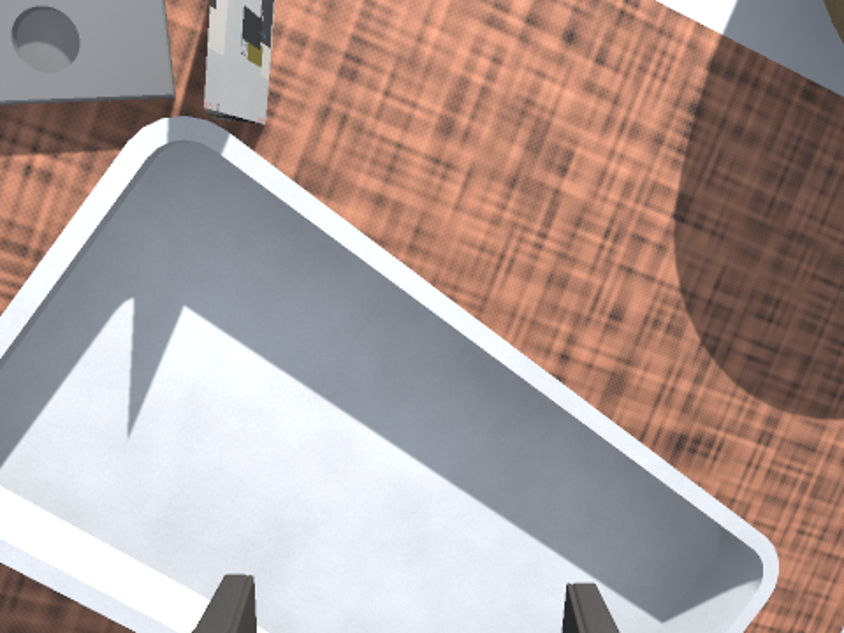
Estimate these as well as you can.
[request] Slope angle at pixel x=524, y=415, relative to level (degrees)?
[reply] roughly 0 deg
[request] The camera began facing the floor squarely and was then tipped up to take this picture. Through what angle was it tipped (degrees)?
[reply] roughly 17 deg
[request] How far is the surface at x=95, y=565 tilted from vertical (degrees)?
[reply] roughly 0 deg
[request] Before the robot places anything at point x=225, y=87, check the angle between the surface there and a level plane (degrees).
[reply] roughly 75 deg
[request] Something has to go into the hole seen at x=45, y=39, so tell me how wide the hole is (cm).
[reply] roughly 1.7 cm
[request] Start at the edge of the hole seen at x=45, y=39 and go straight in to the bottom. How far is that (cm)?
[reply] roughly 0.5 cm
